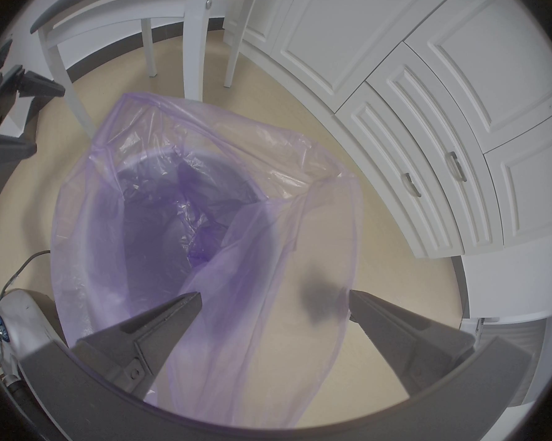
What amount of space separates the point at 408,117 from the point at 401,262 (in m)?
0.597

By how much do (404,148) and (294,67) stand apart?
1.724ft

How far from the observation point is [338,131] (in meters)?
0.587

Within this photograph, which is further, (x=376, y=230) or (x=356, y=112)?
(x=376, y=230)

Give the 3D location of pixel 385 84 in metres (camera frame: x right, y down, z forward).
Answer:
(0.342, -0.413, 0.338)

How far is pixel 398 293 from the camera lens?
0.575 m

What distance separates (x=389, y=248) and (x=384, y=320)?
69.9 cm

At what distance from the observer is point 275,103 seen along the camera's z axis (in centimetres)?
55.8

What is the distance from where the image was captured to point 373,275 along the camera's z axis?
53.5cm

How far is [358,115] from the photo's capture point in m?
0.479

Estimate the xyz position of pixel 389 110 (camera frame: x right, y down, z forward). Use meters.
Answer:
(0.371, -0.354, 0.387)

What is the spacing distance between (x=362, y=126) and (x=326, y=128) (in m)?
0.167

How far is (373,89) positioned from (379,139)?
0.178 meters

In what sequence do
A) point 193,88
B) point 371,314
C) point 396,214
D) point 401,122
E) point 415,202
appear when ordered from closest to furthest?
point 371,314
point 193,88
point 401,122
point 415,202
point 396,214

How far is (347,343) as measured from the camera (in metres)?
0.440

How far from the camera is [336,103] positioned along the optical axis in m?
0.501

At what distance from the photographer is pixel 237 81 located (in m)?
0.521

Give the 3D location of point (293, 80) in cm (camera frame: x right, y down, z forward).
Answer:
(8.0, -59.9, 54.6)

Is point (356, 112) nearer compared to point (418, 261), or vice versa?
point (356, 112)

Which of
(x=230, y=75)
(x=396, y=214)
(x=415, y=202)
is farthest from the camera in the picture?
(x=396, y=214)

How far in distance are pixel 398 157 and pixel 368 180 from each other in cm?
17.9

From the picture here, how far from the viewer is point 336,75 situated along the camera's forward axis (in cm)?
42.4
